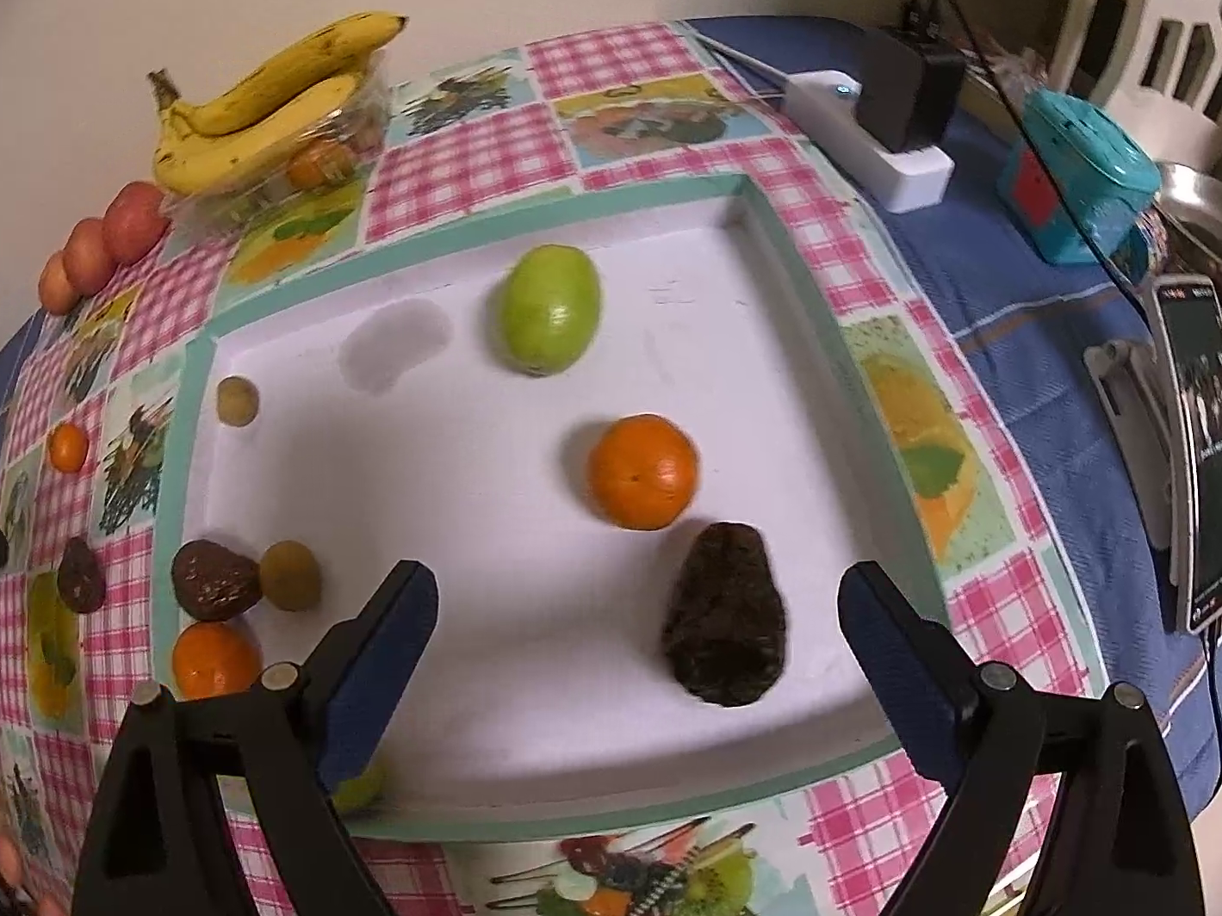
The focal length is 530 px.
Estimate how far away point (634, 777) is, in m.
0.139
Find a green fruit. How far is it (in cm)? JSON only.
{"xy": [552, 297], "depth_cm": 18.0}
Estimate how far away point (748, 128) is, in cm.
26.8
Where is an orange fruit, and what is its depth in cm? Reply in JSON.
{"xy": [643, 465], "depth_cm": 15.5}
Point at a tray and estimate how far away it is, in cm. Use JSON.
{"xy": [542, 717], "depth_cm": 15.0}
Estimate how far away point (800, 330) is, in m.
0.200
